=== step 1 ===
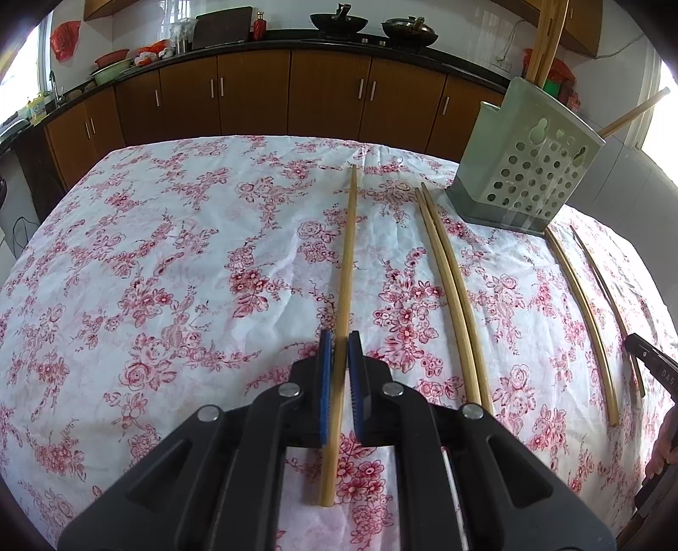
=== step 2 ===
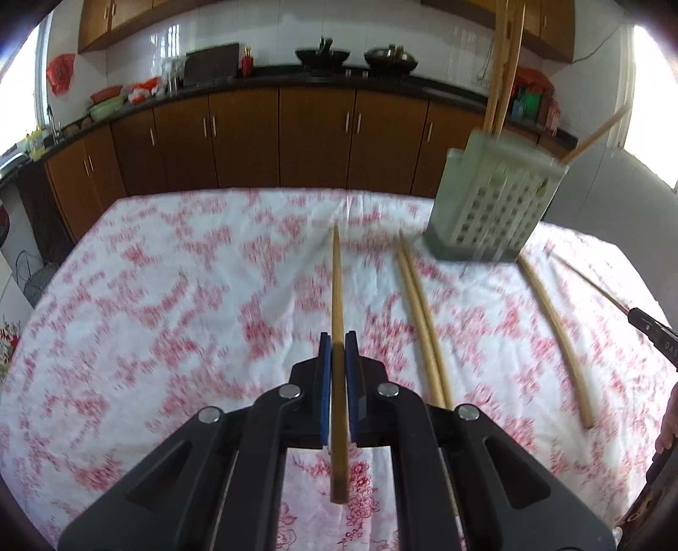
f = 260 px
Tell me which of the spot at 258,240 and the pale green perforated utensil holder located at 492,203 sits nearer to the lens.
the pale green perforated utensil holder located at 492,203
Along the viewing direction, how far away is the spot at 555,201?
138.4 centimetres
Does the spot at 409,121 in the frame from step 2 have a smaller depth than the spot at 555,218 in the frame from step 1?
no
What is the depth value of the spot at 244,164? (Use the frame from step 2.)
130.0 centimetres
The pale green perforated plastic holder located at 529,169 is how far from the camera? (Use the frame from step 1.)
16.9 centimetres
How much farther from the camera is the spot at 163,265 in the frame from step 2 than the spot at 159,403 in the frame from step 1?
13.4 centimetres
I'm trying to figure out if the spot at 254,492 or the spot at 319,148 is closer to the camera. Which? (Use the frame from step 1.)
the spot at 254,492
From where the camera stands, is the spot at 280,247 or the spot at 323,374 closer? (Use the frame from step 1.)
the spot at 323,374
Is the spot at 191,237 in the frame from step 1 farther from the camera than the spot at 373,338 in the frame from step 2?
no
